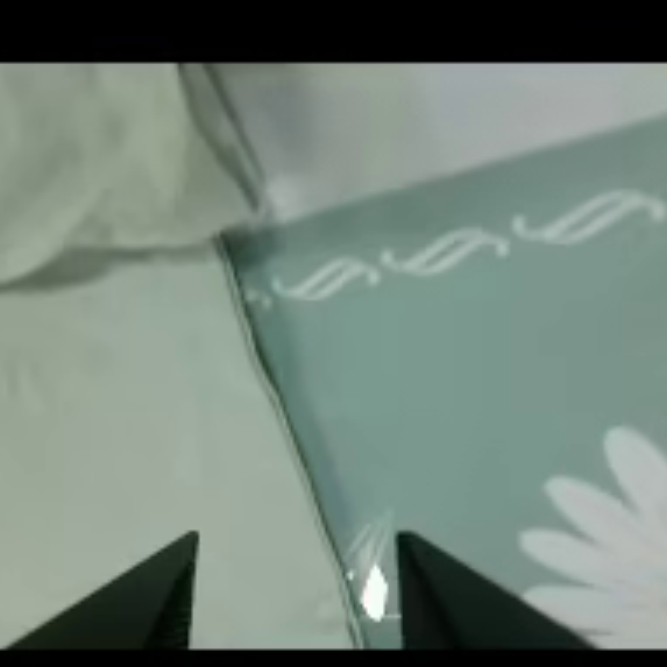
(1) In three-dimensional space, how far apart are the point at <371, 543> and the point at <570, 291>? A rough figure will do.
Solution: Approximately 10 cm.
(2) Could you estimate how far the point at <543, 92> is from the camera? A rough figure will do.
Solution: Approximately 18 cm.
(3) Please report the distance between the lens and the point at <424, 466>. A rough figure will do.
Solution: Approximately 23 cm.
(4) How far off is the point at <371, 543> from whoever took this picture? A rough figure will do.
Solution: Approximately 25 cm.
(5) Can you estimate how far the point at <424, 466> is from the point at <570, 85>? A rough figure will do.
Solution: Approximately 11 cm.
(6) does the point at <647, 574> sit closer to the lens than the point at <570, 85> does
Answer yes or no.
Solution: No.
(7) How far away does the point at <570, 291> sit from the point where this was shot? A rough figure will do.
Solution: Approximately 20 cm.
